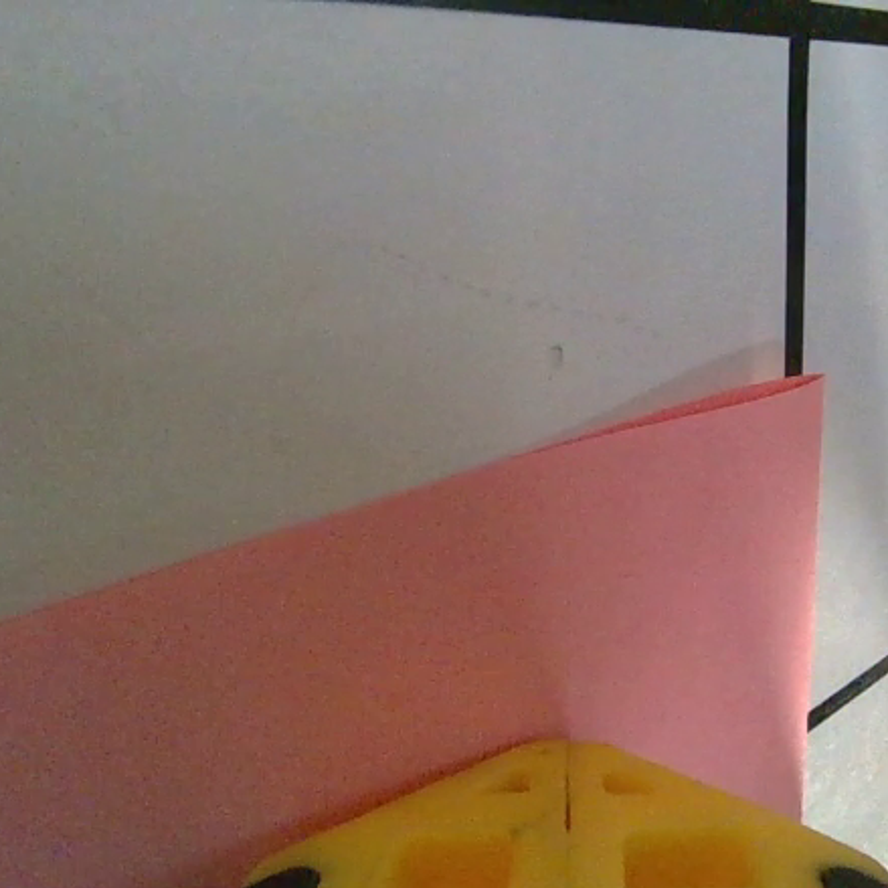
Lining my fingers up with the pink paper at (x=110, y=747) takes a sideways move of 35mm to the left.
